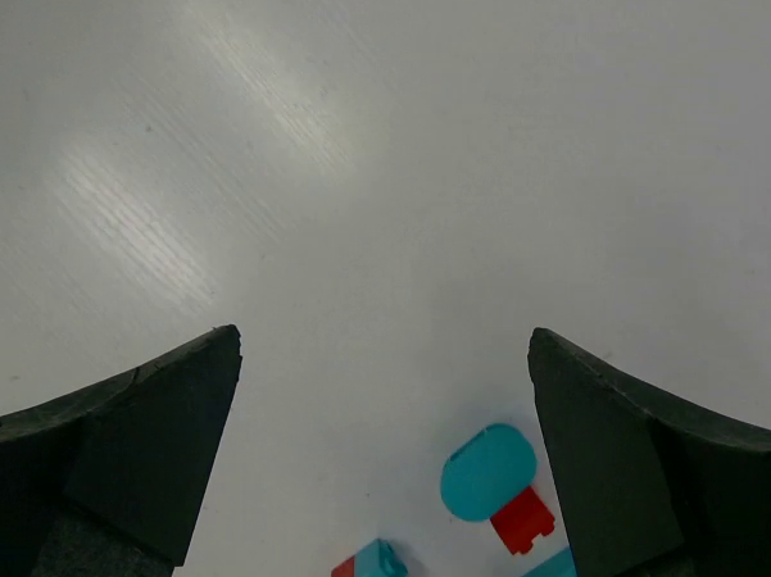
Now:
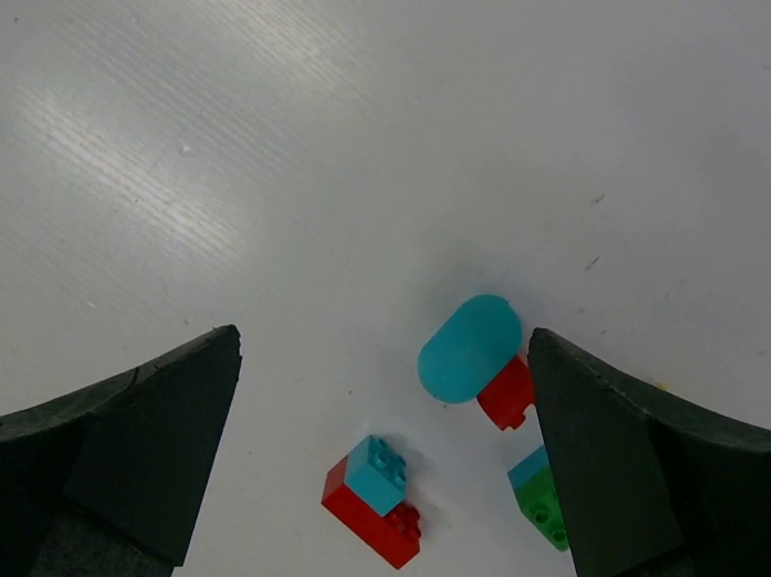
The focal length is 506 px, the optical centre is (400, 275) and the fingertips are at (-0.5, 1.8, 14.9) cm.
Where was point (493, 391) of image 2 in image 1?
[506, 515]
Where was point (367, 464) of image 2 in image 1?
[378, 570]
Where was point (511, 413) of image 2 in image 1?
[521, 539]
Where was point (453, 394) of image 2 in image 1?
[468, 512]
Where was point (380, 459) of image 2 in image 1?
[390, 565]
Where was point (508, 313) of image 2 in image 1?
[524, 444]
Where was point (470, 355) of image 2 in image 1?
[485, 479]
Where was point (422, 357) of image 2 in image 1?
[446, 474]
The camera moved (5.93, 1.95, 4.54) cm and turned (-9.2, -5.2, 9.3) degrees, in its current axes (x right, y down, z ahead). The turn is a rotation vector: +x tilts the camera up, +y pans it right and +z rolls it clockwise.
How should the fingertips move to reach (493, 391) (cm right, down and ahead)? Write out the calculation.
In image 1: (506, 515)
Lens distortion: small
With the camera's turn undone = (506, 515) rotated by (9.2, 5.2, -9.3) degrees = (577, 404)
Parallax in x = 577 - 493 = 84 px
Pixels from centre = 577 - 400 = 177 px
Depth = (focal length * move right - pixels from centre * move ahead) / parallax = (506 * 5.93 - 177 * 4.54) / 84 = (3000.58 - 803.58) / 84 = 2197 / 84 = 26.2 cm
Right of the camera = (x - centre x) * depth / focal length = (493 - 400) * 26.2 / 506 = 4.8 cm
Down from the camera = (y - centre y) * depth / focal length = (391 - 275) * 26.2 / 506 = 6.0 cm
From the fingertips = (right, down, depth) - fingertips = (4.8, 6.0, 26.2) - (-0.5, 1.8, 14.9) = (5.3, 4.2, 11.3) cm
Between the fingers? no
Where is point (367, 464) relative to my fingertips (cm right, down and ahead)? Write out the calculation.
In image 1: (378, 570)
Lens distortion: small
With the camera's turn undone = (378, 570) rotated by (9.2, 5.2, -9.3) degrees = (462, 467)
Parallax in x = 462 - 367 = 95 px
Pixels from centre = 462 - 400 = 62 px
Depth = (focal length * move right - pixels from centre * move ahead) / parallax = (506 * 5.93 - 62 * 4.54) / 95 = (3000.58 - 281.48) / 95 = 2719.1 / 95 = 28.6 cm
Right of the camera = (x - centre x) * depth / focal length = (367 - 400) * 28.6 / 506 = -1.9 cm
Down from the camera = (y - centre y) * depth / focal length = (464 - 275) * 28.6 / 506 = 10.7 cm
From the fingertips = (right, down, depth) - fingertips = (-1.9, 10.7, 28.6) - (-0.5, 1.8, 14.9) = (-1.4, 8.9, 13.7) cm
Between the fingers? no
